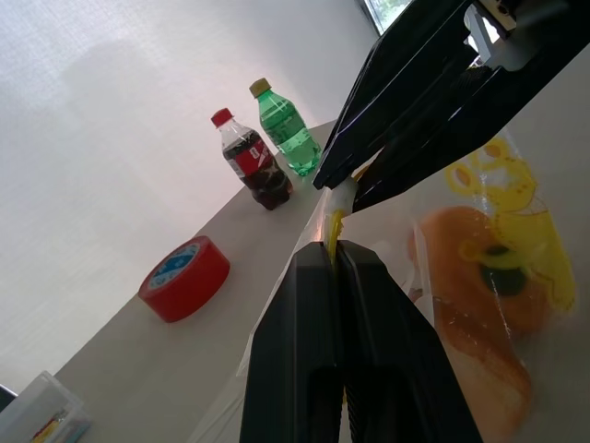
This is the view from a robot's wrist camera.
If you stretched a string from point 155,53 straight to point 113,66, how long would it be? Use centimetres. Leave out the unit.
9.6

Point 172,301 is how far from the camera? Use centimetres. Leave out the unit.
43.9

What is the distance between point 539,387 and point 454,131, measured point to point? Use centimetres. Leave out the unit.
13.0

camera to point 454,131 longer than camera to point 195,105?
No

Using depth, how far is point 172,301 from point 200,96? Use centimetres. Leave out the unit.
56.2

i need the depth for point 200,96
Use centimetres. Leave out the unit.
84.0

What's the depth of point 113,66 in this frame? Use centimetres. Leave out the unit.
72.1

